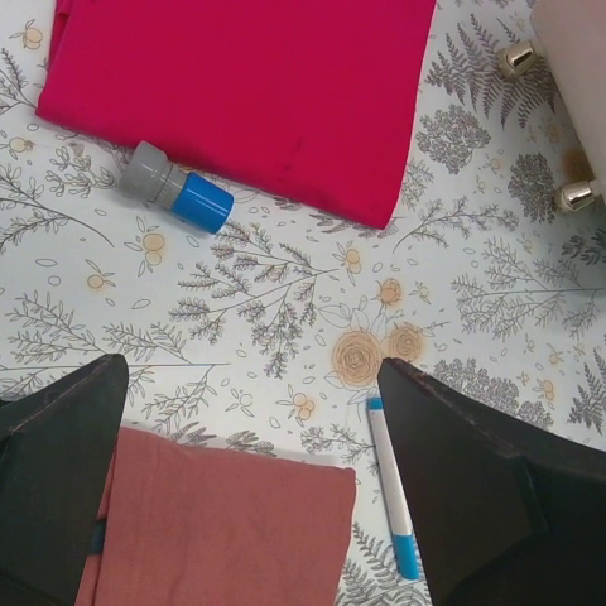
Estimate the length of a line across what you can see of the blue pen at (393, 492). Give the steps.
Real size ≈ 12.5 cm
Edges: (375, 398), (411, 579)
Size in the image = √((411 − 375)² + (579 − 398)²) = 185 px
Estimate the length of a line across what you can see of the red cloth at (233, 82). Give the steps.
Real size ≈ 24.5 cm
Edges: (52, 49), (413, 115)
Size in the image = √((413 − 52)² + (115 − 49)²) = 367 px
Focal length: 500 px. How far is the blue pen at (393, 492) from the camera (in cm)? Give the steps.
Distance = focal length × real size / size in the image = 500 × 12.5 / 185 = 33.8 cm
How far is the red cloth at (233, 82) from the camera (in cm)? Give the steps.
Distance = focal length × real size / size in the image = 500 × 24.5 / 367 = 33.4 cm
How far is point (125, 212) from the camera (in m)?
0.299
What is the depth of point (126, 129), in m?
0.291
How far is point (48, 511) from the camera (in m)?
0.096
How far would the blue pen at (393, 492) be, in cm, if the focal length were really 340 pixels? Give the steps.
Distance = focal length × real size / size in the image = 340 × 12.5 / 185 = 23.0 cm
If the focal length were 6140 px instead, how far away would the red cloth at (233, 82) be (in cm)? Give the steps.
Distance = focal length × real size / size in the image = 6140 × 24.5 / 367 = 409.9 cm
